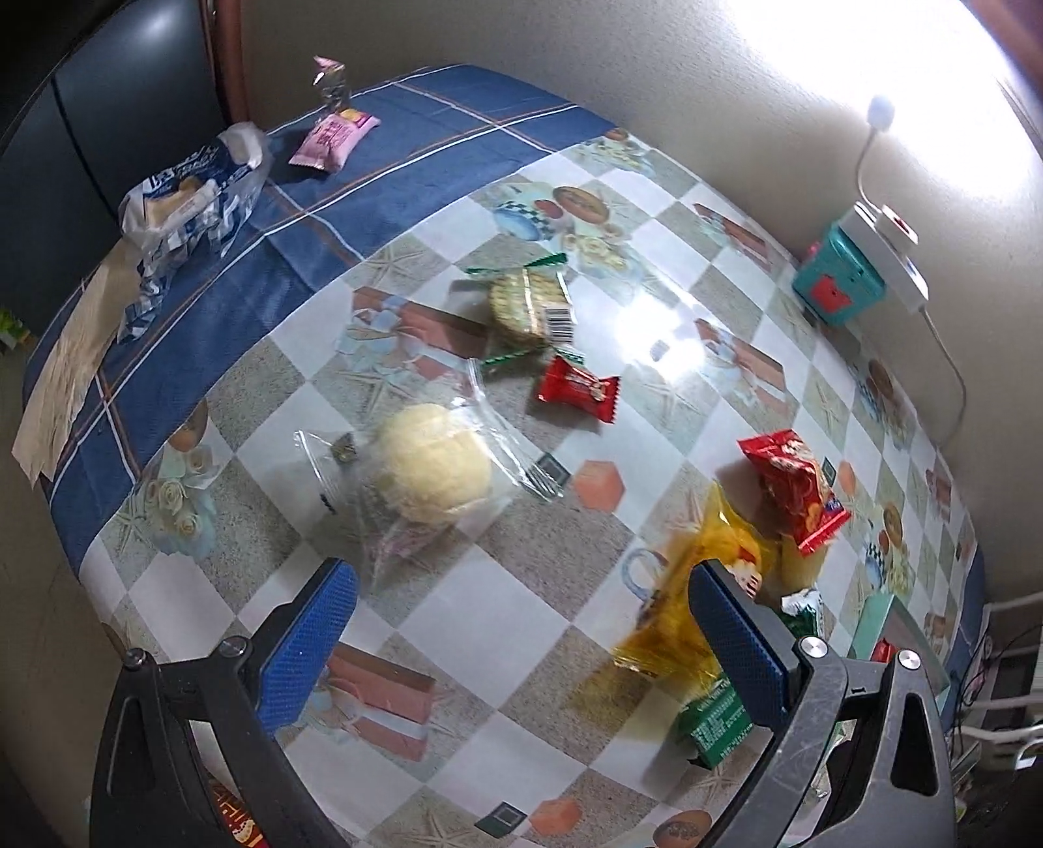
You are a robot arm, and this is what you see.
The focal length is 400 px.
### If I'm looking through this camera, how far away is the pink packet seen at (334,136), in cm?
23.9

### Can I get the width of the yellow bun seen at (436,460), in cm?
4.8

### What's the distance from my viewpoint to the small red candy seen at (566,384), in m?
0.222

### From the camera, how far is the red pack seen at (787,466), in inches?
8.1

